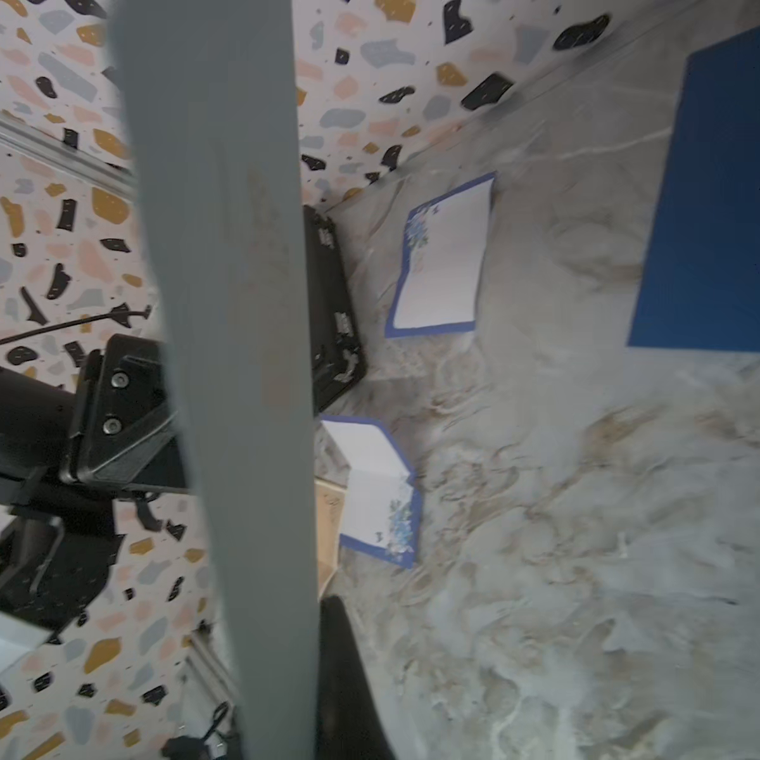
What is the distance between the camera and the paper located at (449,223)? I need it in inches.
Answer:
19.5
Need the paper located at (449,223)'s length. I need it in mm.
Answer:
162
